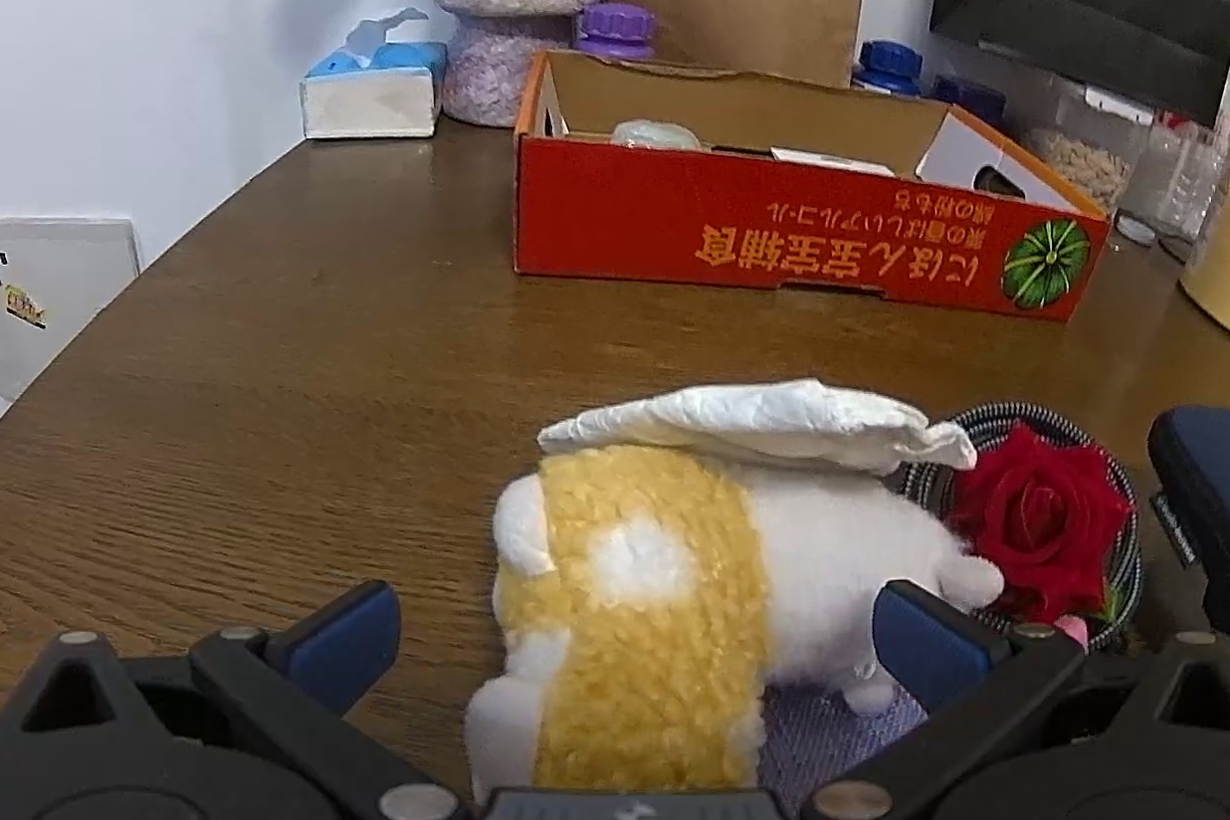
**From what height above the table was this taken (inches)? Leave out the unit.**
6.6

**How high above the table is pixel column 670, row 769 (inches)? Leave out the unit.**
2.1

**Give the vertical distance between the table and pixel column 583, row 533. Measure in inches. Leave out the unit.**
2.4

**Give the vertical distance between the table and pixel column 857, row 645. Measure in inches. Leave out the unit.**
1.4

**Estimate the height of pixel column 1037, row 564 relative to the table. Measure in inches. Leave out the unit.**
1.6

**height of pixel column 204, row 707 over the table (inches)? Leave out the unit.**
3.3

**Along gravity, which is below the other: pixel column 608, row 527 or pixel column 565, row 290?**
pixel column 565, row 290

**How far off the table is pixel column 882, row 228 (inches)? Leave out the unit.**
1.7

